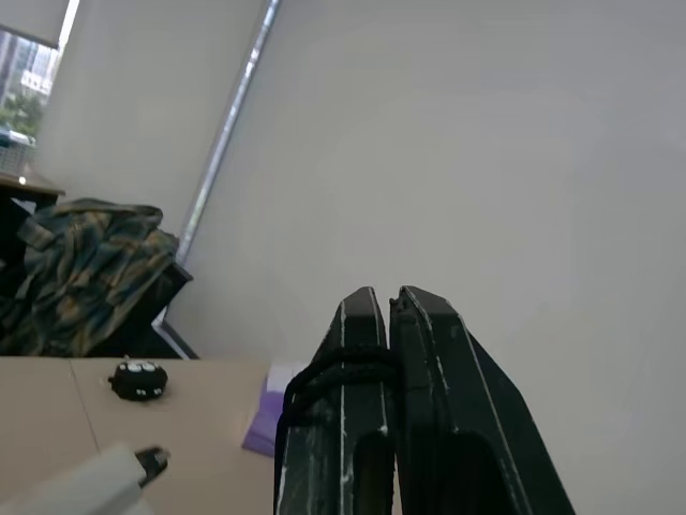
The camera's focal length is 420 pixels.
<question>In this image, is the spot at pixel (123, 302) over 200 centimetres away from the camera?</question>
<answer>No</answer>
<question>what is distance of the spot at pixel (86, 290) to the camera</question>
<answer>91.9 centimetres</answer>
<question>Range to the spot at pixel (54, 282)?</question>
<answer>91.9 centimetres</answer>
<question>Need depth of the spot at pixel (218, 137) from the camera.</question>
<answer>134.5 centimetres</answer>
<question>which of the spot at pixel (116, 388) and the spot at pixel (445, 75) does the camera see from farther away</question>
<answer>The spot at pixel (445, 75)</answer>
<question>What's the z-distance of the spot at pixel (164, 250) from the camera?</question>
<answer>96.9 centimetres</answer>
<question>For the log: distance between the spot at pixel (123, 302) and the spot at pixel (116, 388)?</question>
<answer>43.7 centimetres</answer>
